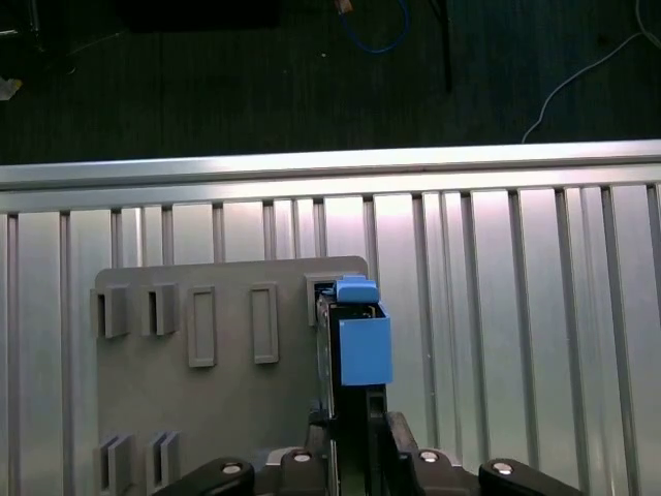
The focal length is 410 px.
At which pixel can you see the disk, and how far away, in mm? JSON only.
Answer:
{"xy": [362, 346], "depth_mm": 160}

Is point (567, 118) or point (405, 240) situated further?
point (567, 118)

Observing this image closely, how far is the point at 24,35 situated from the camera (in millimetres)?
1050

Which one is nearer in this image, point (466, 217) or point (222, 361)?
point (222, 361)

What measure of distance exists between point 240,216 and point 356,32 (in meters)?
1.073

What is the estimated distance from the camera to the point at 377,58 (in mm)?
1185

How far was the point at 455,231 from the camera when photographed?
1.080 feet

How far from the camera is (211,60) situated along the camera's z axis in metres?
1.151

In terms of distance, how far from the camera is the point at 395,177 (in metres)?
0.329

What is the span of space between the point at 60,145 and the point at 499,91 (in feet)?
4.158

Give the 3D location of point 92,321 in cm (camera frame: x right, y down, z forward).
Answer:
(-16.6, 4.8, 28.1)

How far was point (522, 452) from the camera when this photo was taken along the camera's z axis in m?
0.320

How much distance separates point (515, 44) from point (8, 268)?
137.6 centimetres

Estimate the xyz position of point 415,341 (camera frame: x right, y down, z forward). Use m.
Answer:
(0.067, 0.070, 0.322)

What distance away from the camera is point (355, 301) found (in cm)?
16.2

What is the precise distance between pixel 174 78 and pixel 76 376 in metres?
1.051

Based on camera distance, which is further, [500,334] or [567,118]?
[567,118]

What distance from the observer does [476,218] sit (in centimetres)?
33.0
